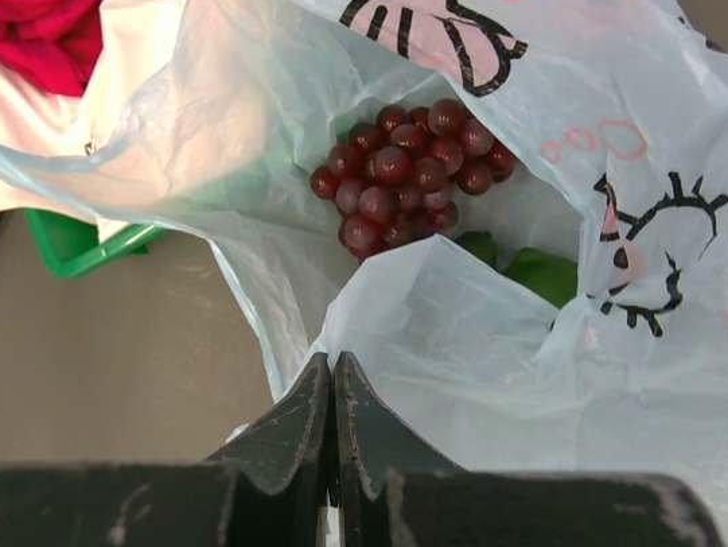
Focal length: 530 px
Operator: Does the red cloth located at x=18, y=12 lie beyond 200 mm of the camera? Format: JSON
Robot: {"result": true}
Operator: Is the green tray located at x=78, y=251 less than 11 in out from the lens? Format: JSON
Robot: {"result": false}
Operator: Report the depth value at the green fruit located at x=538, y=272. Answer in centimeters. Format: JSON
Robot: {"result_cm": 31.3}
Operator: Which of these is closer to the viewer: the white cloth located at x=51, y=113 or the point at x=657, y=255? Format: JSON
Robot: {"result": "point at x=657, y=255"}
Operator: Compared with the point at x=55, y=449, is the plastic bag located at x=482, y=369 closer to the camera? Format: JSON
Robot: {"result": true}
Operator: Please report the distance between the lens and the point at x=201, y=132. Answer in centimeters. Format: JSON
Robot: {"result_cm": 29.1}
